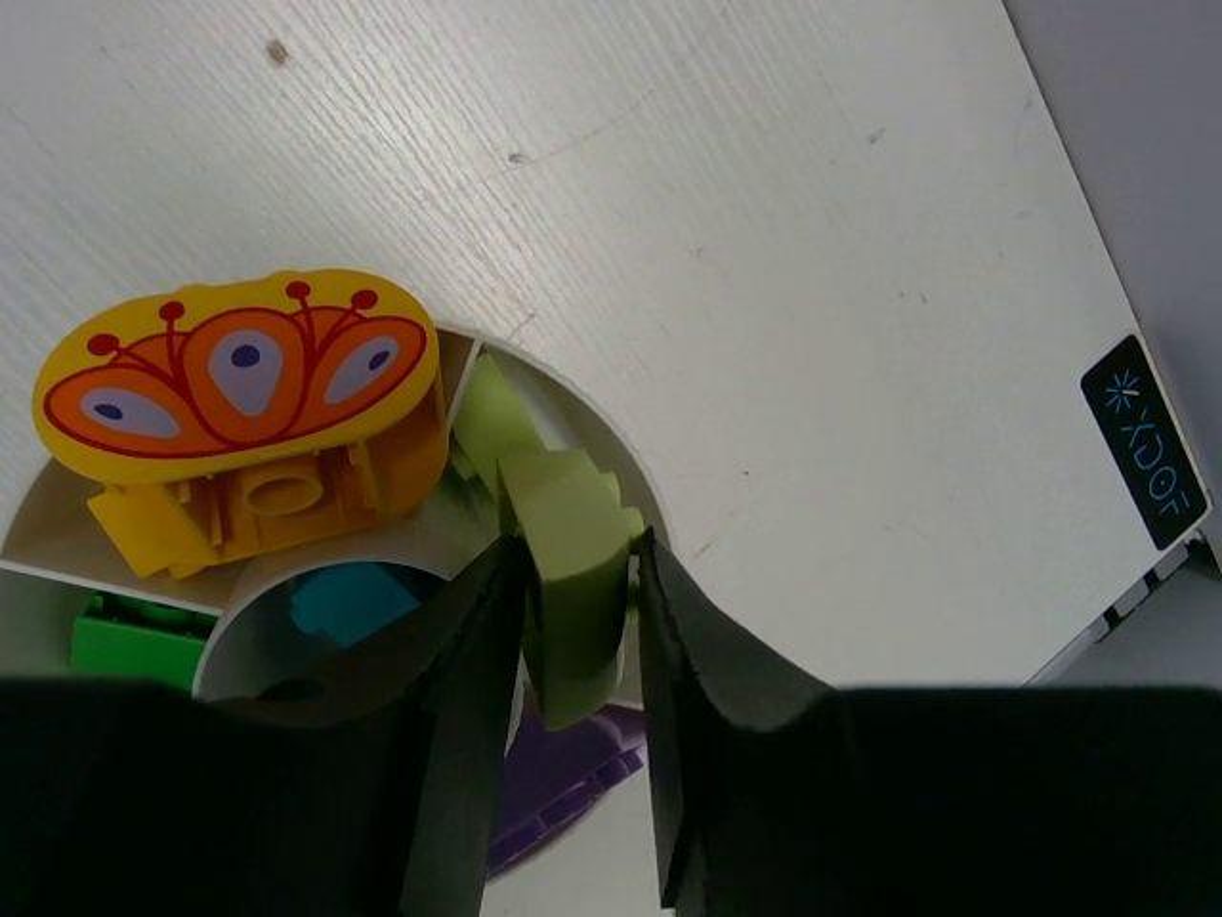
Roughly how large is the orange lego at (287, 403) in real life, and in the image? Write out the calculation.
Actual size ≈ 5.9 cm
Edges: (63, 464), (437, 363)
Size in the image = sqrt((437 - 63)^2 + (464 - 363)^2) = 387 px
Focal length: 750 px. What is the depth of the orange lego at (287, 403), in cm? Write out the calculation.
Distance from the camera = focal length * actual size / size in the image = 750 * 5.9 / 387 = 11.4 cm
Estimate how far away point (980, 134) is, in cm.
28.0
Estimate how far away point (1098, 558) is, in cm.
35.2
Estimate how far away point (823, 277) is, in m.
0.277
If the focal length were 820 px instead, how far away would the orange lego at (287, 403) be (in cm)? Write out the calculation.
Distance from the camera = focal length * actual size / size in the image = 820 * 5.9 / 387 = 12.5 cm
